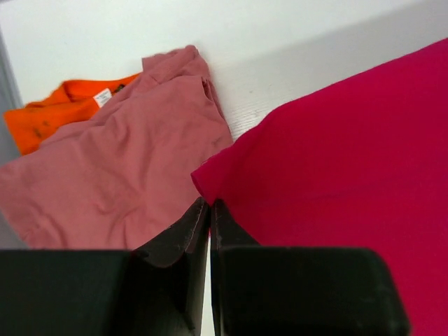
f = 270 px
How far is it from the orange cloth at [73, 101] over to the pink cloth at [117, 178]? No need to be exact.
128 millimeters

